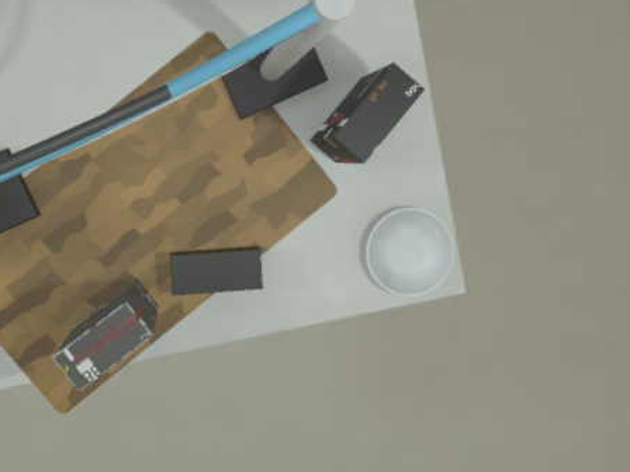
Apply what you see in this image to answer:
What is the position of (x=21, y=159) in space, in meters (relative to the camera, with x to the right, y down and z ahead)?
(-0.213, -0.056, 0.643)

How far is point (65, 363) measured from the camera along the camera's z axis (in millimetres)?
813

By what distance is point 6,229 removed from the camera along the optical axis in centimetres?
94.8

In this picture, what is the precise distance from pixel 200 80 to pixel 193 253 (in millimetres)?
351

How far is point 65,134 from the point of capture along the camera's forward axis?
65.1cm

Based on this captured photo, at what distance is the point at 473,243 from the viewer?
5.581 ft

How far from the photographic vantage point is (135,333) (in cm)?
81.9

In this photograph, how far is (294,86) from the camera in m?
0.977

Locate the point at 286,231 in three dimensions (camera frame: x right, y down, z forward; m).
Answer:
(-0.032, -0.006, 1.004)

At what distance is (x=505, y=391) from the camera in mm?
1734

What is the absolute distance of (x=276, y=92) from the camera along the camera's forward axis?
0.975 m

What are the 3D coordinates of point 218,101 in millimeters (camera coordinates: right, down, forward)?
(-105, -147, 982)

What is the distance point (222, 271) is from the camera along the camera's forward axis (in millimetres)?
963
